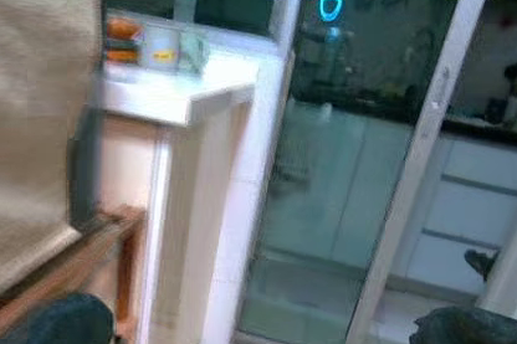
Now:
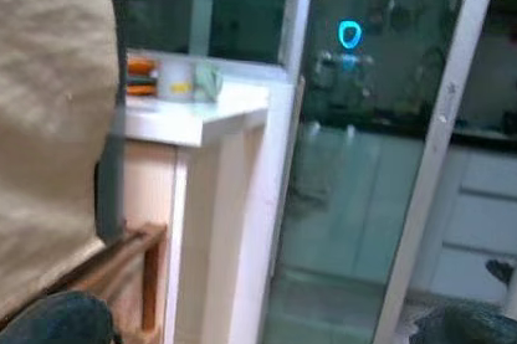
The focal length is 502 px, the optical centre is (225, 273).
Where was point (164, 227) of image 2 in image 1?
[143, 211]
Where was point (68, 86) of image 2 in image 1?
[39, 52]
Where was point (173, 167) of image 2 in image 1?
[154, 145]
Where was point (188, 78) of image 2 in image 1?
[172, 46]
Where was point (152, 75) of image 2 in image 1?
[134, 40]
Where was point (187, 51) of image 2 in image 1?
[171, 16]
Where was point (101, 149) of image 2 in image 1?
[75, 127]
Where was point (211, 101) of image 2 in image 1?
[196, 72]
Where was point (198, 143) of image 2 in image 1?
[183, 122]
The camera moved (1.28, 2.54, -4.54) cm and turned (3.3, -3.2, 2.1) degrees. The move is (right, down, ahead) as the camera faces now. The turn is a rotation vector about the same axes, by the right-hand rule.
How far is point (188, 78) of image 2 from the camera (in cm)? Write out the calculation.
Match in image 1: (172, 46)
Lens distortion: small
Corrected for the turn = (172, 46) rotated by (-3.3, 3.2, -2.1) degrees = (194, 82)
Shift in x = 194 - 188 = 6 px, too small to triangulate
Depth by eye ≈ 102.2 cm
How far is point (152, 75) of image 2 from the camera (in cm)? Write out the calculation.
Match in image 1: (134, 40)
Lens distortion: small
Corrected for the turn = (134, 40) rotated by (-3.3, 3.2, -2.1) degrees = (157, 79)
Shift in x = 157 - 152 = 5 px, too small to triangulate
Depth by eye ≈ 103.3 cm
